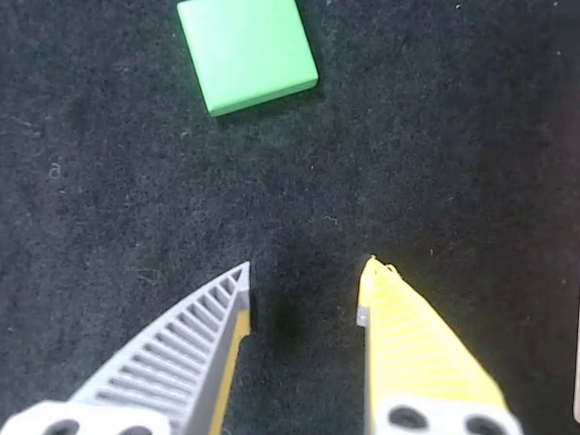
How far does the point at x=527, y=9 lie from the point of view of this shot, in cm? 15.7 centimeters
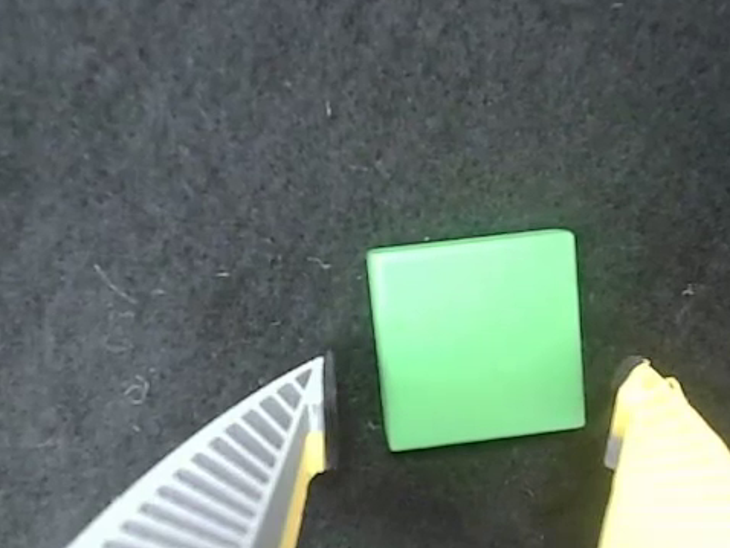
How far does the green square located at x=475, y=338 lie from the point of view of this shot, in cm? 12.6 centimeters
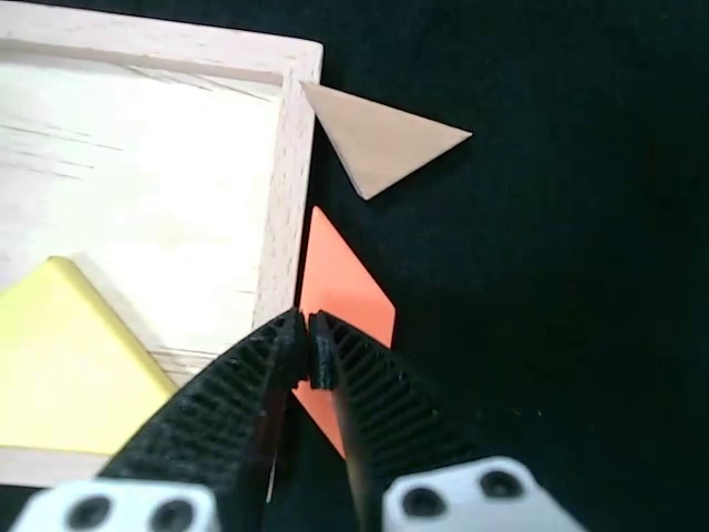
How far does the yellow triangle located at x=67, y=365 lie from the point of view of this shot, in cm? 13.4 centimeters
